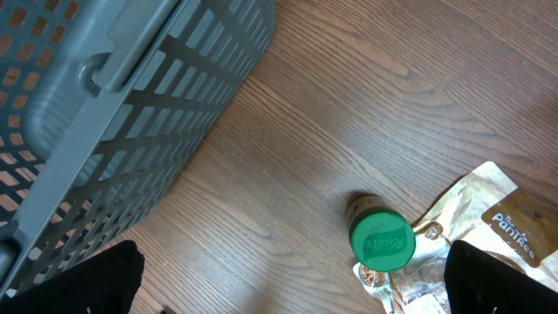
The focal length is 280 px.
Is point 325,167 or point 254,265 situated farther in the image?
point 254,265

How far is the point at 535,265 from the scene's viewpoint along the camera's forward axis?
32.7 centimetres

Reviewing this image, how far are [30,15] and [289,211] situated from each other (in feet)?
1.318

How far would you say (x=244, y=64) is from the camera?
1.000ft

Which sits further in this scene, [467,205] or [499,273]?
[467,205]

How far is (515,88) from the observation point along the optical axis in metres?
0.343

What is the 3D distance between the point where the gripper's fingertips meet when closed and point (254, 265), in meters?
0.339

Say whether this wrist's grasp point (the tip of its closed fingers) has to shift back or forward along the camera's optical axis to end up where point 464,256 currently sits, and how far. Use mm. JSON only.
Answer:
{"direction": "back", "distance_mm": 17}

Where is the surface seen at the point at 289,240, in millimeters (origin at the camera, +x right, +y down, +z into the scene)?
(13, 116, 398)

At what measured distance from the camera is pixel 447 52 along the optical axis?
1.150 feet

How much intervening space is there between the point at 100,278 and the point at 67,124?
0.445m

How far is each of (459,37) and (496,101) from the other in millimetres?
91

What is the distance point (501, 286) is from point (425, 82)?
0.343 metres

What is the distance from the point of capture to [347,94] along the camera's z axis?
372mm

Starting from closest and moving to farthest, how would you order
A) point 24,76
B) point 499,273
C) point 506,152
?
point 499,273
point 506,152
point 24,76

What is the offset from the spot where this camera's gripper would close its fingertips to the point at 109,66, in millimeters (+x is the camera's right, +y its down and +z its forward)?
(-81, -78, 40)

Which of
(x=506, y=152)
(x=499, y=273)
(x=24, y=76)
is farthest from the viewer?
(x=24, y=76)

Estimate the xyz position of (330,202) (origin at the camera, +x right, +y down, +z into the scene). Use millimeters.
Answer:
(69, 61, 386)

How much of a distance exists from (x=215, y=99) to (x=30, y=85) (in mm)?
295

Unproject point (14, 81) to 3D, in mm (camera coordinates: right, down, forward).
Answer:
(-348, -100, 367)

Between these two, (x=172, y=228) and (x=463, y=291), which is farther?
(x=172, y=228)

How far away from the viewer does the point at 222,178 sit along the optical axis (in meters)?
0.405

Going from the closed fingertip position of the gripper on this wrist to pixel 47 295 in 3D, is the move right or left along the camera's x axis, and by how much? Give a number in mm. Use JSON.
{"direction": "left", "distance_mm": 50}

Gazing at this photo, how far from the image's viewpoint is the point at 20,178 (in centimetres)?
37.1

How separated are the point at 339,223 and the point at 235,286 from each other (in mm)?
180

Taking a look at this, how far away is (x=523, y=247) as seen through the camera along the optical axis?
33.2 centimetres

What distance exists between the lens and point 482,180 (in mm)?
355
